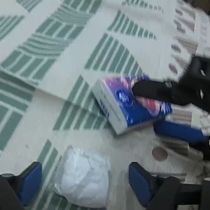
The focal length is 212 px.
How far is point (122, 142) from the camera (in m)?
0.189
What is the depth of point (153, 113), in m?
0.184
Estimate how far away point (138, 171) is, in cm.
12.3
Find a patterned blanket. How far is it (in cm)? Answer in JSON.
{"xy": [59, 20], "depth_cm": 26.3}
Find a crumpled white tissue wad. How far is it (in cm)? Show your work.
Location: (84, 181)
Endpoints: (55, 172), (110, 182)
Size in the image = √((110 - 55)² + (182 - 172)²) = 56 px
True size ≈ 4.1 cm
Distance from the camera = focal length × true size / size in the image = 212 × 4.1 / 56 = 15.5 cm
